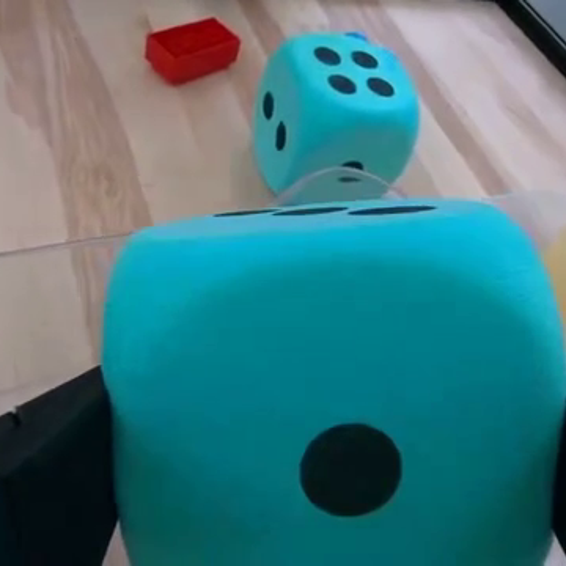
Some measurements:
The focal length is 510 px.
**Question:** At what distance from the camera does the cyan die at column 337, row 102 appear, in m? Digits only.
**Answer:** 0.278

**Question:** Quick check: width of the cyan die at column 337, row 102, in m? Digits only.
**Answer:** 0.103

